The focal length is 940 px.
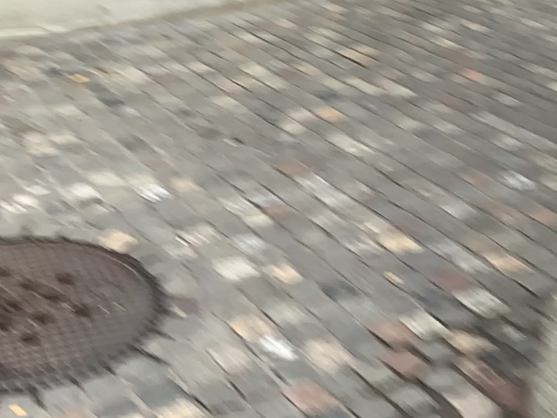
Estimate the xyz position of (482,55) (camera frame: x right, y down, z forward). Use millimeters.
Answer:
(912, -692, 4454)

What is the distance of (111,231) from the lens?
8.97ft

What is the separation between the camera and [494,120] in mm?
3700

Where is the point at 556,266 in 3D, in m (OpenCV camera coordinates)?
(0.76, 0.16, 2.71)

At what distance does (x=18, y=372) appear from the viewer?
6.80 feet

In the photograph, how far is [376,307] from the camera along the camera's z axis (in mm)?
2453

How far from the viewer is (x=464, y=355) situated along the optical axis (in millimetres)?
2279

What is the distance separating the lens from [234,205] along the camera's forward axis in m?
2.92

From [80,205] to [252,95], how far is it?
3.82 ft

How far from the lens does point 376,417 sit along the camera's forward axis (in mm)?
2050

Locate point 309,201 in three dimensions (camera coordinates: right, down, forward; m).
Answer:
(0.10, -0.03, 2.98)

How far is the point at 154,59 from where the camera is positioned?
13.6ft

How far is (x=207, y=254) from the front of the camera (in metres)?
2.65

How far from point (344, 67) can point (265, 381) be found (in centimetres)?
231
